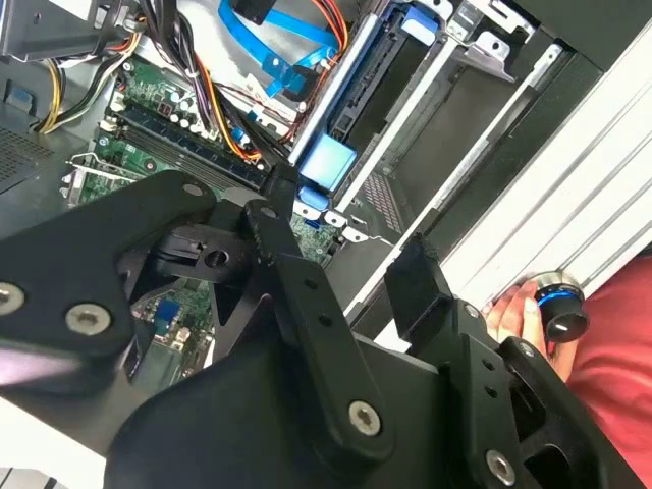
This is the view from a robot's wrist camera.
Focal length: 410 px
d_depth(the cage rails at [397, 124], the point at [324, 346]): 143 millimeters
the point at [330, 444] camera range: 58 millimeters
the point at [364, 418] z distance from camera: 64 millimeters
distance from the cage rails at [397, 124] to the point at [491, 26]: 62 millimeters
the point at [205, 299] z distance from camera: 447 millimeters
